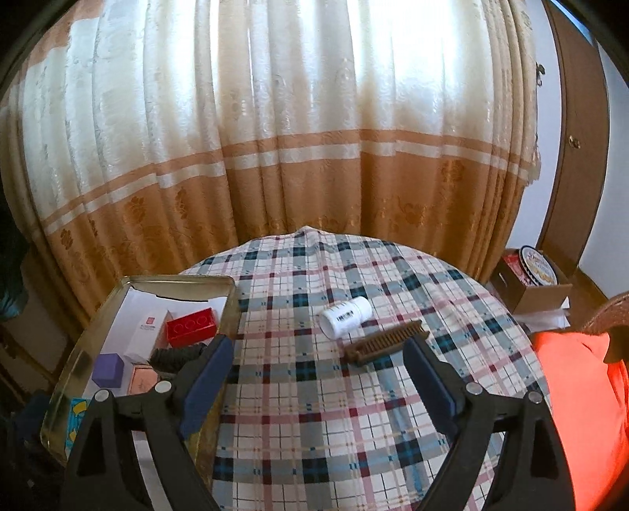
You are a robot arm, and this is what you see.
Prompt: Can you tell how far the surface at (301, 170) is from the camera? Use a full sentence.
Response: Seen from the camera, the surface at (301, 170) lies at a depth of 51.6 cm.

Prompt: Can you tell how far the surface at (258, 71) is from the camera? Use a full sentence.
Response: Seen from the camera, the surface at (258, 71) lies at a depth of 37.7 cm.

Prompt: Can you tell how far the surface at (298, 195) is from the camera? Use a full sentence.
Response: Seen from the camera, the surface at (298, 195) lies at a depth of 54.8 cm.

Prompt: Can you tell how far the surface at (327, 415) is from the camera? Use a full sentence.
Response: Seen from the camera, the surface at (327, 415) lies at a depth of 19.5 cm.

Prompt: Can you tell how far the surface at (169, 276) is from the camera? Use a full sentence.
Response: Seen from the camera, the surface at (169, 276) lies at a depth of 29.3 cm.

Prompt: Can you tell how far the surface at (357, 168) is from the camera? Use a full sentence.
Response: Seen from the camera, the surface at (357, 168) lies at a depth of 49.7 cm.

